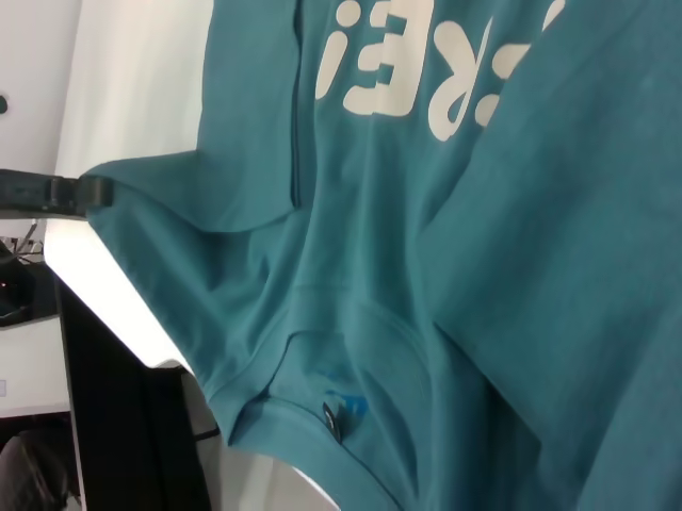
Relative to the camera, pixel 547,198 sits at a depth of 0.23 m.
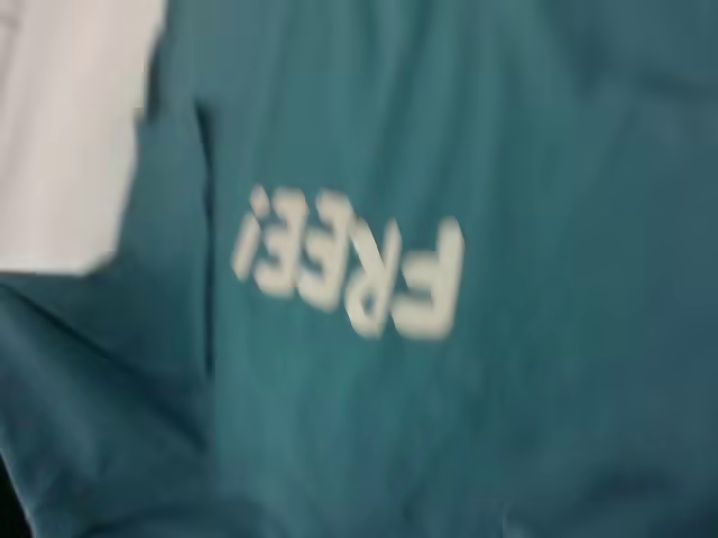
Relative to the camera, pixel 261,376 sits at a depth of 0.37 m.
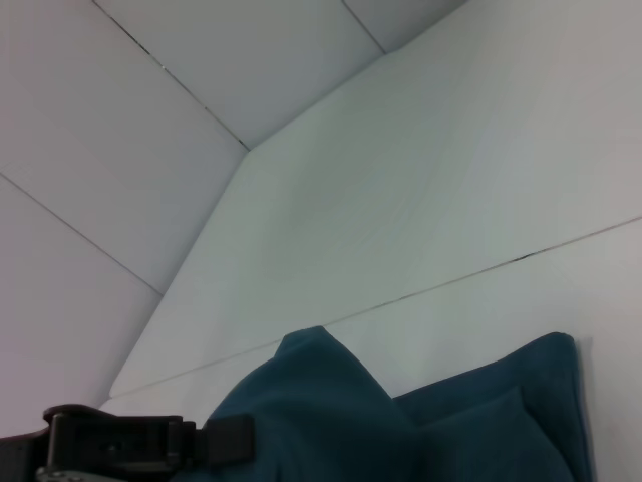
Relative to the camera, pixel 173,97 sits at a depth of 1.14 m.
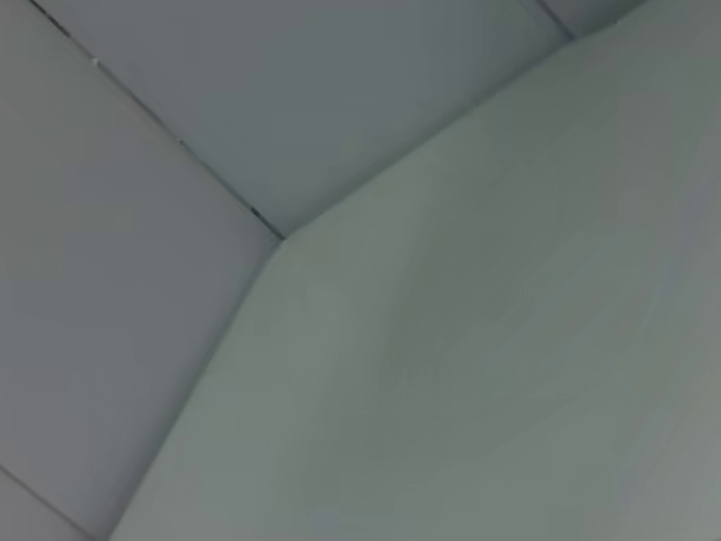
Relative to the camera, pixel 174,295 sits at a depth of 1.17 m.
